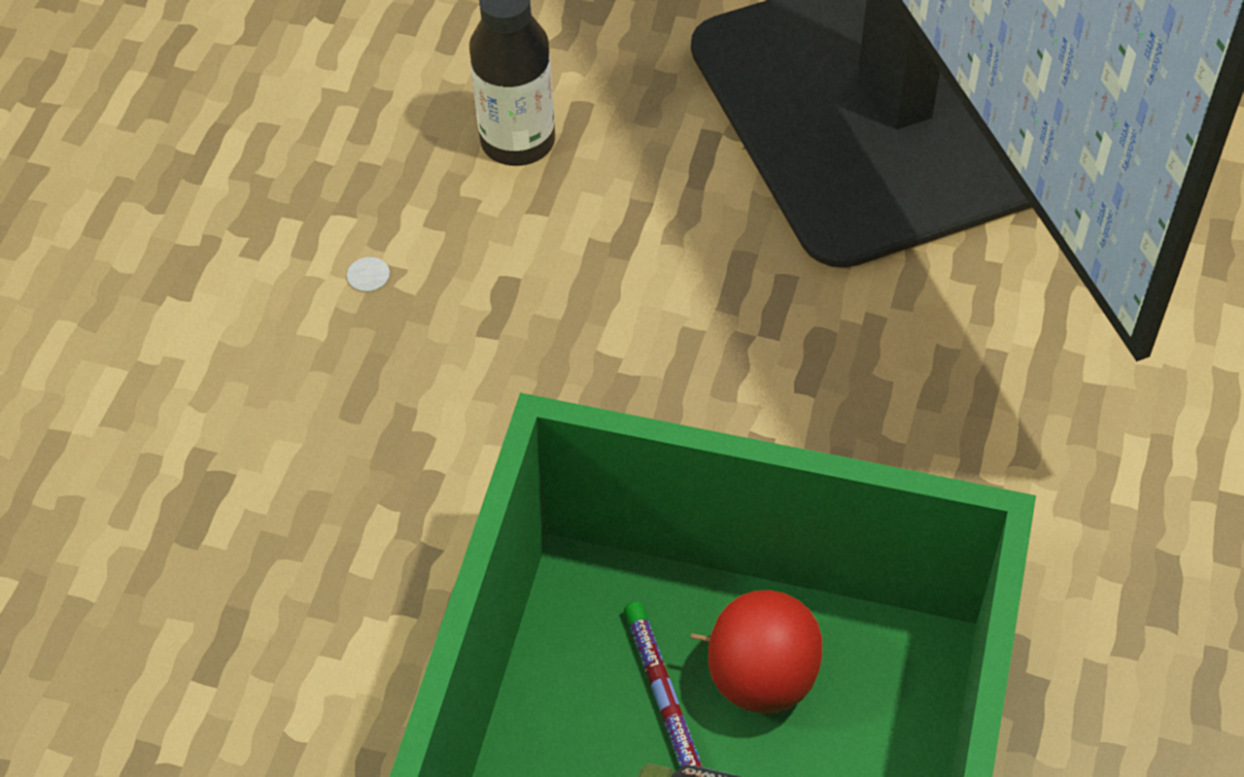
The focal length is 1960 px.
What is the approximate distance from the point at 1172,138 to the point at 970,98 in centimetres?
20.9

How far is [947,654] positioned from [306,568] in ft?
1.14

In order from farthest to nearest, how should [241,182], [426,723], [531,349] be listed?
[241,182]
[531,349]
[426,723]

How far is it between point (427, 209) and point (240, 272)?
120 millimetres

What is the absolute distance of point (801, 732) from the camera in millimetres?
1006

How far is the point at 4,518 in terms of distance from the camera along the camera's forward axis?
42.96 inches

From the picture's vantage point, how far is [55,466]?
3.641 ft

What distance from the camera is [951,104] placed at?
1237 millimetres

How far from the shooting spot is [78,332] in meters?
1.16

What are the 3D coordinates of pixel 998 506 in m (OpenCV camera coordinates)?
(0.182, 0.057, 0.944)

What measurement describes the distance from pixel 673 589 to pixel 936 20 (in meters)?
0.35

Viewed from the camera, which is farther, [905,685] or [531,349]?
[531,349]

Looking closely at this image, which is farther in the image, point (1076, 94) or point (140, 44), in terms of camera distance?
point (140, 44)

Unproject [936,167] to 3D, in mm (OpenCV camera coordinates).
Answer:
(194, -136, 1208)

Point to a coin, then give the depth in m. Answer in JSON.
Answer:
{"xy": [368, 275], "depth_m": 1.180}

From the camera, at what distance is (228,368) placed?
1146 millimetres

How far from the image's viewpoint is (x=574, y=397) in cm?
112.9

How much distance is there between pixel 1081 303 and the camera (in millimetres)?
1160
